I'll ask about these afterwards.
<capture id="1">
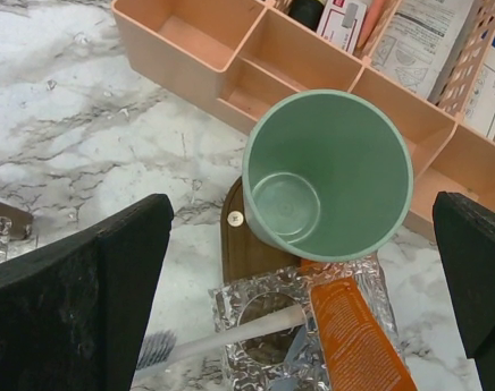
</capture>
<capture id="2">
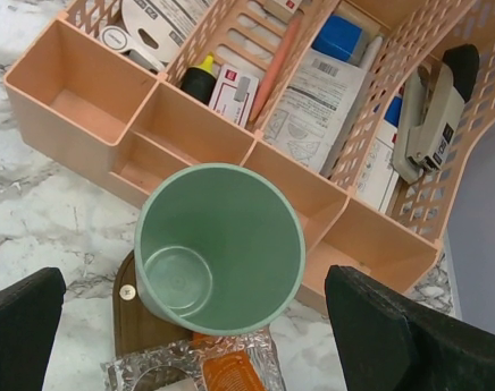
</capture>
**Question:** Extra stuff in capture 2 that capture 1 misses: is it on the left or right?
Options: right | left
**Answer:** right

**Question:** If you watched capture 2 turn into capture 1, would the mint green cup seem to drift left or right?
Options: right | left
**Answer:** right

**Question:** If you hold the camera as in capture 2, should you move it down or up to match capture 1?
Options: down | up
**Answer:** down

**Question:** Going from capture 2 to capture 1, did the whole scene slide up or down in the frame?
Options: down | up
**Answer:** up

